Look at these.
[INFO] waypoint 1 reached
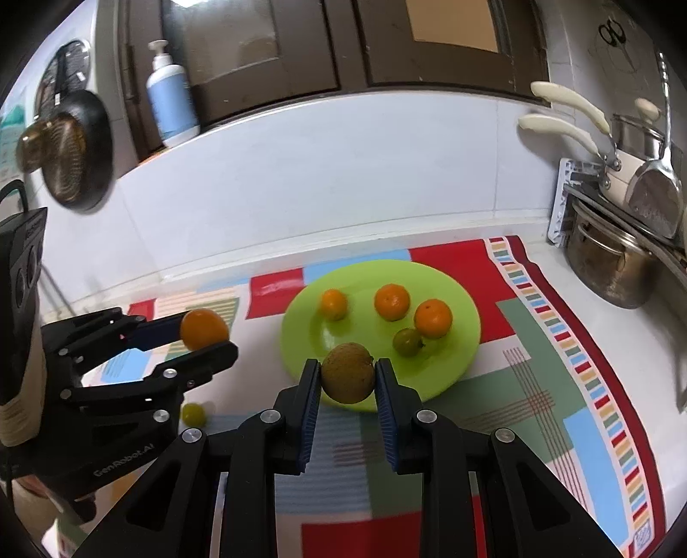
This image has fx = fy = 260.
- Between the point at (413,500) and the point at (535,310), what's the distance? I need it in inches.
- 10.0 inches
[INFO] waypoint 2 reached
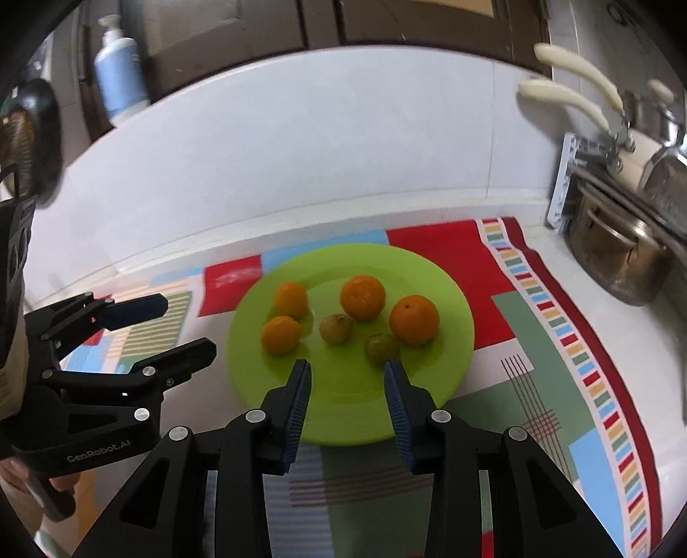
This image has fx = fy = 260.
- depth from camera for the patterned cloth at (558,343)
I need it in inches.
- 7.4 inches
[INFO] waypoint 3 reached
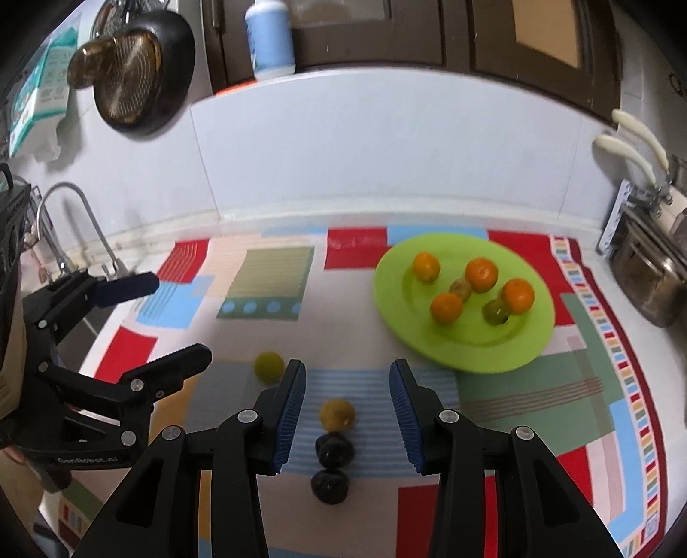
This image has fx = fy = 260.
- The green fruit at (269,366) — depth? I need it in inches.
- 8.4 inches
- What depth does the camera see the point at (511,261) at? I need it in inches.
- 11.7 inches
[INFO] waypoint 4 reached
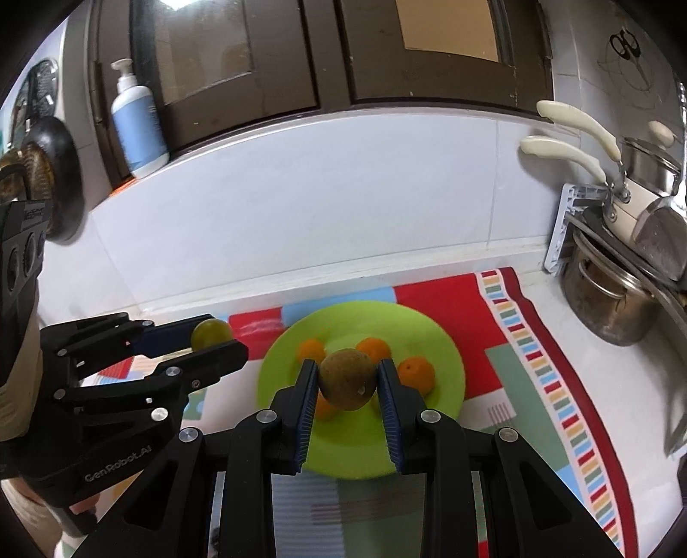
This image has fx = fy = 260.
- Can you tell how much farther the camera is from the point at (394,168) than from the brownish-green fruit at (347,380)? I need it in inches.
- 6.4 inches
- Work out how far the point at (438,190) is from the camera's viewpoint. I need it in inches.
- 11.5 inches
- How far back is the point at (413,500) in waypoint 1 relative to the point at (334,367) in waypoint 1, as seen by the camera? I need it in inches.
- 1.7 inches
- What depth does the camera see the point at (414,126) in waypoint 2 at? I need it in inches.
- 9.6 inches
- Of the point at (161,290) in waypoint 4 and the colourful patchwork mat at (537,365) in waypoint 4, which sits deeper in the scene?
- the point at (161,290) in waypoint 4
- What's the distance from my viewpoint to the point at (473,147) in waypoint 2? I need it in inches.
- 10.3 inches
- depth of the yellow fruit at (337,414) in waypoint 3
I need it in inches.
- 7.0 inches
